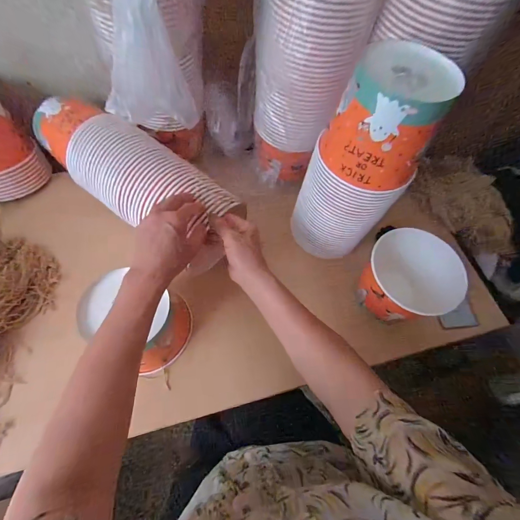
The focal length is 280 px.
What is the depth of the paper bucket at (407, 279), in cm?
53.4
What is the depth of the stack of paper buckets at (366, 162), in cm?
50.1
